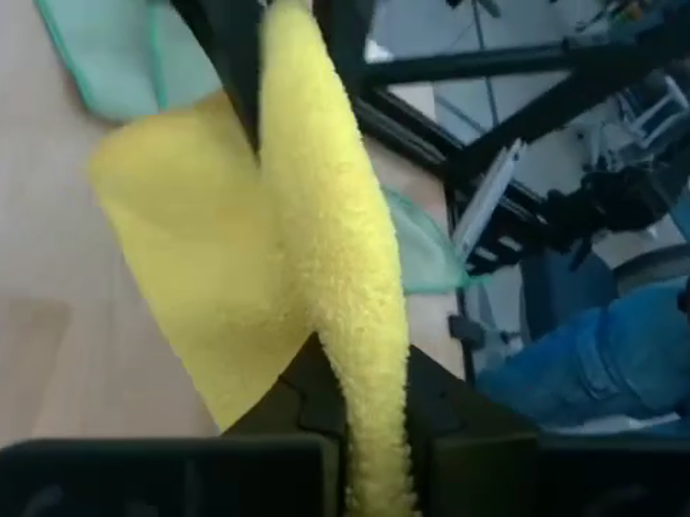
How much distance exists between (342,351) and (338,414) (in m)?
0.02

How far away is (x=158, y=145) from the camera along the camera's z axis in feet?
0.45

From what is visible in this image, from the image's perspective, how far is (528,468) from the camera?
3.9 centimetres

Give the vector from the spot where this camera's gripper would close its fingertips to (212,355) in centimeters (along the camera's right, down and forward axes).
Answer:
(-4.3, 1.0, 3.0)

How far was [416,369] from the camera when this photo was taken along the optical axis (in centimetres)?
7.9

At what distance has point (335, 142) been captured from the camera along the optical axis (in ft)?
0.32

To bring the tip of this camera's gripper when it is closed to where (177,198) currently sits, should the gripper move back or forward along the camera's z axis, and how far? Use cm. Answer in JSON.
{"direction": "forward", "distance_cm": 2.8}

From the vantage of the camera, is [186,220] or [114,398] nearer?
[186,220]

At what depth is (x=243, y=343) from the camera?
134 mm

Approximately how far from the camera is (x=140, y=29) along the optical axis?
35.1 cm

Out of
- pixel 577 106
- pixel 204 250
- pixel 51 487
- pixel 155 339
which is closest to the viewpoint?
pixel 51 487

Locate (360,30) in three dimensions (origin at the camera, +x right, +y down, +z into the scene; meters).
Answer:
(0.004, -0.063, 0.129)

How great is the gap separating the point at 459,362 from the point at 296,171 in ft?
1.42

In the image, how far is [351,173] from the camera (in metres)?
0.09

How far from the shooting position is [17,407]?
0.760 ft

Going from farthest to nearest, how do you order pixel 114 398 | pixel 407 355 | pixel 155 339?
pixel 155 339
pixel 114 398
pixel 407 355

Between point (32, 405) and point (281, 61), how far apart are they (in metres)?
0.24

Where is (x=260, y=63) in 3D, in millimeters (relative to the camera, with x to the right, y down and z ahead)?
(-22, -50, 118)

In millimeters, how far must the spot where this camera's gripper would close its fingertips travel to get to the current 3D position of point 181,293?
62

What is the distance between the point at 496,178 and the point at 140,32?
1.310 ft

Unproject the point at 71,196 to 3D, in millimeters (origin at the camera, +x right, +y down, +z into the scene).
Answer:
(-181, -41, 293)

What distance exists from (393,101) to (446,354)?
0.985ft

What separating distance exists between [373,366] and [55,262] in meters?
0.27

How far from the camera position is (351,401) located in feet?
0.24

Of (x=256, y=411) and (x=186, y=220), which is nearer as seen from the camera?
(x=256, y=411)

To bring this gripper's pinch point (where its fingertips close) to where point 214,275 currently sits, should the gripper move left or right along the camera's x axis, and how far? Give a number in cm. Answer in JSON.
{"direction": "left", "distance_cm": 4.1}
